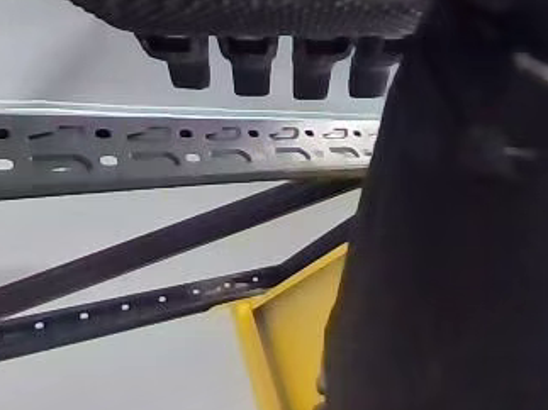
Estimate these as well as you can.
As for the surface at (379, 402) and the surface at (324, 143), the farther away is the surface at (324, 143).
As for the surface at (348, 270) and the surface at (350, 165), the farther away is the surface at (350, 165).
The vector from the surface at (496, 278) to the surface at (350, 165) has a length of 13.5 inches.
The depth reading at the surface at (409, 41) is 2.2 inches.
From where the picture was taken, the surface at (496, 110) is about 1.9 inches away.
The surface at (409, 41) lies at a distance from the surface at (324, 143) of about 13.4 inches.
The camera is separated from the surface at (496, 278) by 2.1 inches.
